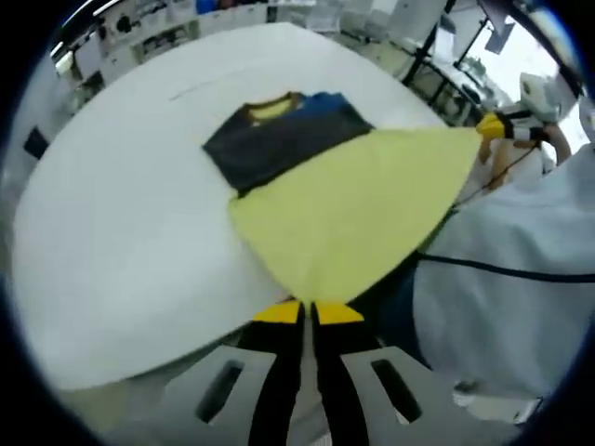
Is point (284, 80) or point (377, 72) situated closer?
point (284, 80)

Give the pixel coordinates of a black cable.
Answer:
(502, 269)

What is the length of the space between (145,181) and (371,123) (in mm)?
515

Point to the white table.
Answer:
(112, 223)

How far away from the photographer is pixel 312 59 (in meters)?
0.528

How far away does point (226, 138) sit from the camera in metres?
0.332

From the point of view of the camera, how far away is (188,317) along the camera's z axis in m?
0.226

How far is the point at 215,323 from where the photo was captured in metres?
0.231

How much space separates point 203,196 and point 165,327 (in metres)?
0.226

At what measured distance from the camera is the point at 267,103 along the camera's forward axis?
390 millimetres

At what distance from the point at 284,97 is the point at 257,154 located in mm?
193

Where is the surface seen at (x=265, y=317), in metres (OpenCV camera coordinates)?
(-0.020, 0.050, 0.089)

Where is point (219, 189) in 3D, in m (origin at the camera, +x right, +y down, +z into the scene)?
(-0.142, -0.049, 0.305)

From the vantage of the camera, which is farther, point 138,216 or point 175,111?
point 175,111

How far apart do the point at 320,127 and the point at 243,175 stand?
0.186m

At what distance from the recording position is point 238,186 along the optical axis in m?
0.307

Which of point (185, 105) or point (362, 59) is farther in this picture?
point (362, 59)

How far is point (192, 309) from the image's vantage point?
0.760 ft

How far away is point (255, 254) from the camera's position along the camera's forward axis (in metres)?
0.277
